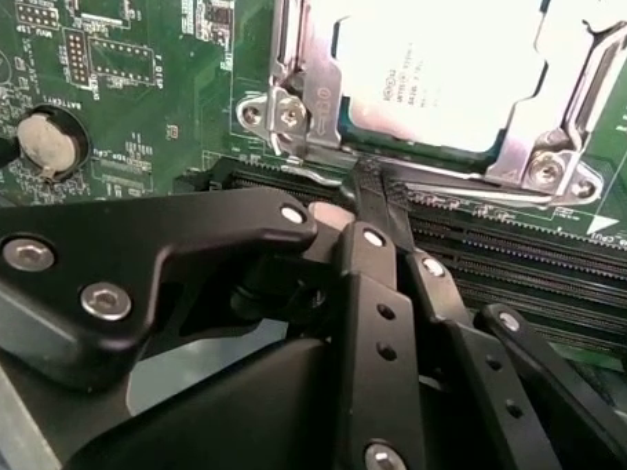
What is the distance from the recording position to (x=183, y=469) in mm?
60

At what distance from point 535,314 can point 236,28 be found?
0.403 ft

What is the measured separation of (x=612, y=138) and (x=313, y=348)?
10.1 centimetres

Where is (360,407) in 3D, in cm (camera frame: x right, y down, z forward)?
(0.6, 2.2, 6.9)

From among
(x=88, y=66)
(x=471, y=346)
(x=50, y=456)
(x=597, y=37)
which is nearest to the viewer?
(x=50, y=456)

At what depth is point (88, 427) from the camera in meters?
0.066

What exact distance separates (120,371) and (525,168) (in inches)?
4.41

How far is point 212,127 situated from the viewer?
0.164 meters

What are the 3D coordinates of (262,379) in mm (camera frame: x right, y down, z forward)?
(-7, 20, 77)

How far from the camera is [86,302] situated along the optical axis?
7.0cm

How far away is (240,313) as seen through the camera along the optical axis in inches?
4.32

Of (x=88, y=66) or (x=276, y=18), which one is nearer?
(x=276, y=18)

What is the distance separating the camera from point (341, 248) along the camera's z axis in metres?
0.112

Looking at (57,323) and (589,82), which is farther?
(589,82)

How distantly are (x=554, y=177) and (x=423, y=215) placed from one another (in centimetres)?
3.7

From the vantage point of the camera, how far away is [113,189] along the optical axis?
18.7 centimetres

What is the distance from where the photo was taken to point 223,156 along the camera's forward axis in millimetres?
168

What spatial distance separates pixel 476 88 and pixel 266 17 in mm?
56

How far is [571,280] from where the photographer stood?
160 millimetres

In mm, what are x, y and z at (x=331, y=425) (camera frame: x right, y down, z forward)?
(2, 24, 69)

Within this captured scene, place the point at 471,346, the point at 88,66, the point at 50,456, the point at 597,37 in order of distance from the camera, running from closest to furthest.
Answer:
1. the point at 50,456
2. the point at 471,346
3. the point at 597,37
4. the point at 88,66

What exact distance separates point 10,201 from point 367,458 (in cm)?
18.6

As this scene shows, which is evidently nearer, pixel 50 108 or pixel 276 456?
pixel 276 456
